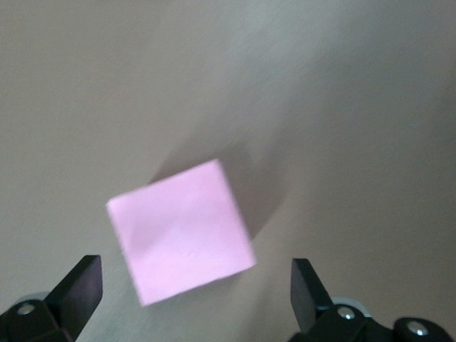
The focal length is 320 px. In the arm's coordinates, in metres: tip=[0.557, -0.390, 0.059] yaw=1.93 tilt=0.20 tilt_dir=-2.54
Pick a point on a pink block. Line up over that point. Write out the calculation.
Pink block: at (182, 231)
Spot straight below the gripper: (198, 271)
Gap right in the image ≈ -0.008 m
Gap up in the image ≈ 0.021 m
Image right, in the arm's axes = (cos(yaw), sin(yaw)) = (cos(1.93), sin(1.93)) = (-0.352, 0.936)
Image up, in the arm's axes = (-sin(yaw), cos(yaw)) = (-0.936, -0.352)
Move = gap right × image right + gap up × image up = -0.008 × (-0.352, 0.936) + 0.021 × (-0.936, -0.352) = (-0.017, -0.015) m
Goal = tip + move = (0.557, -0.390) + (-0.017, -0.015) = (0.540, -0.405) m
Distance to move = √((-0.017)² + (-0.015)²) = 0.023 m
Already lined up (within 0.02 m)? 0.023 ≥ 0.02, so no
